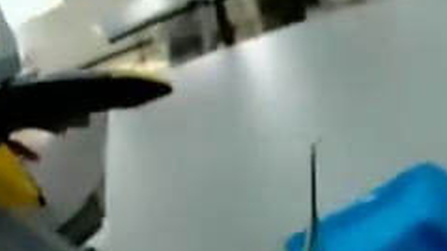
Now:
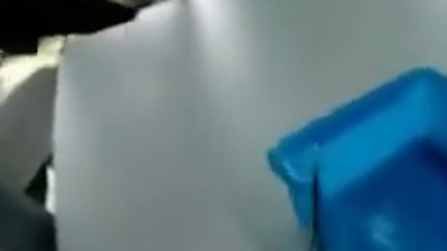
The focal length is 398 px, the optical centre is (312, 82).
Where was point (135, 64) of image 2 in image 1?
[182, 123]
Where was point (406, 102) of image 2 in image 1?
[411, 193]
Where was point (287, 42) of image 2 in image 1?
[321, 108]
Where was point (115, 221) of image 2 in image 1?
out of view
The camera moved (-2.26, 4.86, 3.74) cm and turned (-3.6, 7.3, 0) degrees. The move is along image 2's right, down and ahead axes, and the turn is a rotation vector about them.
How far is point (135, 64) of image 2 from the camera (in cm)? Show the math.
In image 1: (182, 123)
Lens distortion: too large to triangulate
Estimated depth ≈ 48.2 cm
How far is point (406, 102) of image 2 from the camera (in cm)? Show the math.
In image 1: (411, 193)
Lens distortion: too large to triangulate
Estimated depth ≈ 24.8 cm
